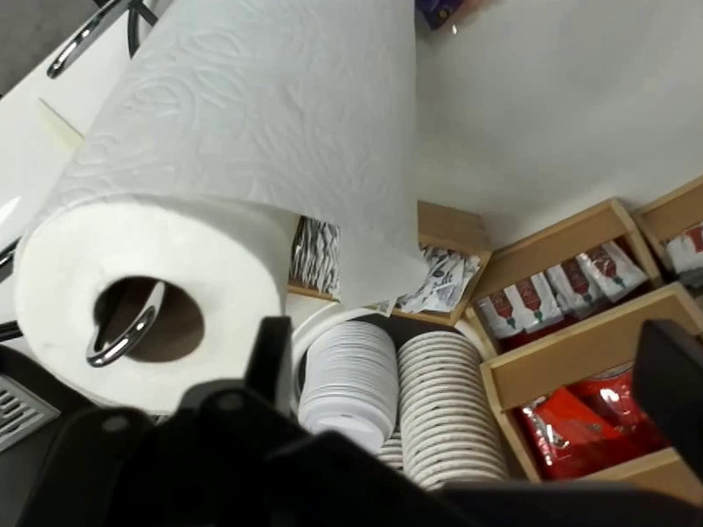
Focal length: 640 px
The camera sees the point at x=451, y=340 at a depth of 25.4 inches.
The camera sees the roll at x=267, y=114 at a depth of 10.1 inches.
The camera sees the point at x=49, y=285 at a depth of 9.1 inches.
